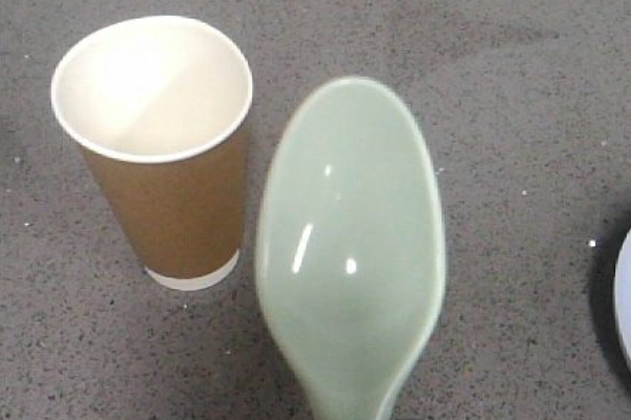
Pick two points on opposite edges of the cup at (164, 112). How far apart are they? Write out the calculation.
True size ~ 12.5 cm
Endpoints: (113, 24), (240, 242)
Apparent size = sqrt((240 - 113)**2 + (242 - 24)**2) = 252 px
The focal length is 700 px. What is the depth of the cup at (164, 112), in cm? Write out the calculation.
Depth = focal length * true size / apparent size = 700 * 12.5 / 252 = 34.7 cm
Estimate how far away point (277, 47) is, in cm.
51.9
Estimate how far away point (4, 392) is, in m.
0.370
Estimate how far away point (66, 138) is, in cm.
46.1
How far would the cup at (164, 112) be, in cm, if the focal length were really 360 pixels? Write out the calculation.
Depth = focal length * true size / apparent size = 360 * 12.5 / 252 = 17.9 cm
